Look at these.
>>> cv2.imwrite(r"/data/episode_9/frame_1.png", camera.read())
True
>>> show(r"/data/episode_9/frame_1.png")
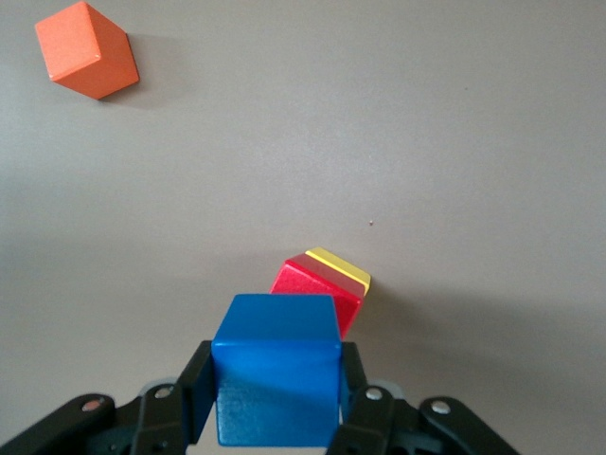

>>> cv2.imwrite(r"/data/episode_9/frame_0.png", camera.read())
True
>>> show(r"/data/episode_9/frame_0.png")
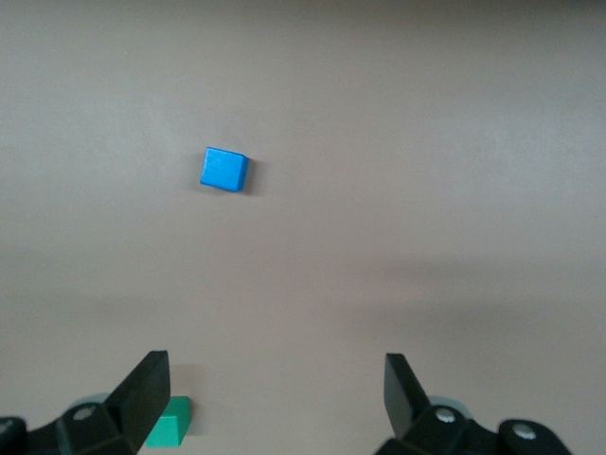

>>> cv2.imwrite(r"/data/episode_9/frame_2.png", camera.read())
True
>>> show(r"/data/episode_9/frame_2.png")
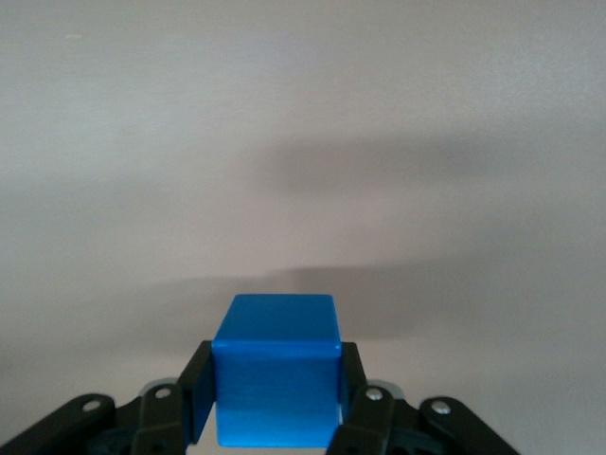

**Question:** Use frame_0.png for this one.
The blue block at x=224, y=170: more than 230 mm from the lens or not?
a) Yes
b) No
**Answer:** a

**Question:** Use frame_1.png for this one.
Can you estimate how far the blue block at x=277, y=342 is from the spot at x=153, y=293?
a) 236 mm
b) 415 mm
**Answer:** a

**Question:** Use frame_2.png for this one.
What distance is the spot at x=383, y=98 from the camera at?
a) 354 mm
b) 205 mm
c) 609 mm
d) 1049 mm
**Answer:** b

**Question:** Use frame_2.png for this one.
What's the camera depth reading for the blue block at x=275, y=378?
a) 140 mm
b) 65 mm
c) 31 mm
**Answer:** a

